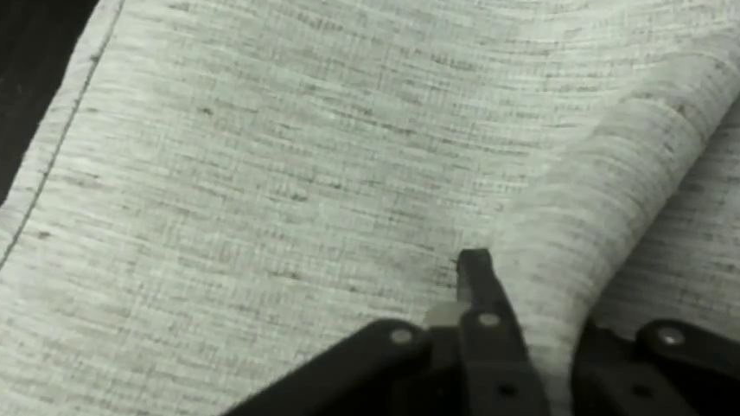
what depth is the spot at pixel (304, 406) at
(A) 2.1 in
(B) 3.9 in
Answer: (B)
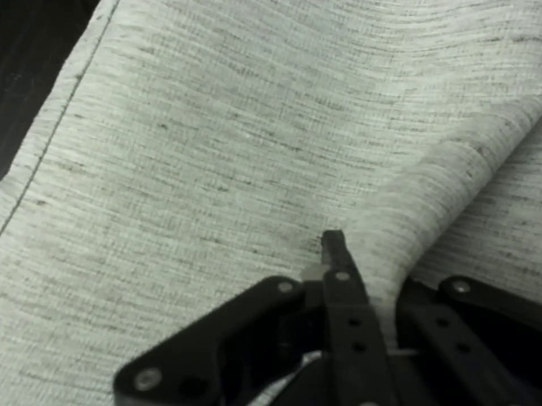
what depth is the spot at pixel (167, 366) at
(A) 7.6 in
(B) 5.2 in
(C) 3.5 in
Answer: (C)
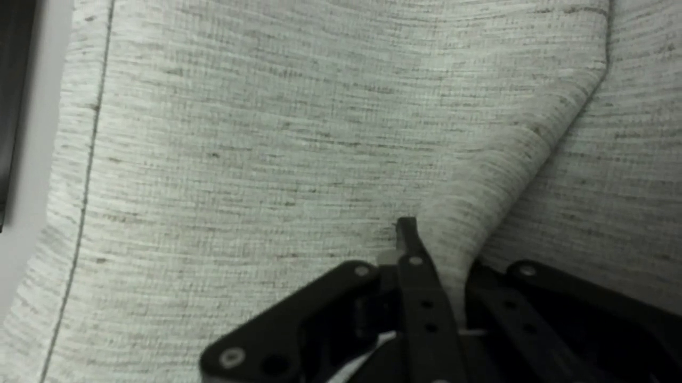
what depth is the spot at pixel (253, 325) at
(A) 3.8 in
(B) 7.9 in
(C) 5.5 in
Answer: (A)
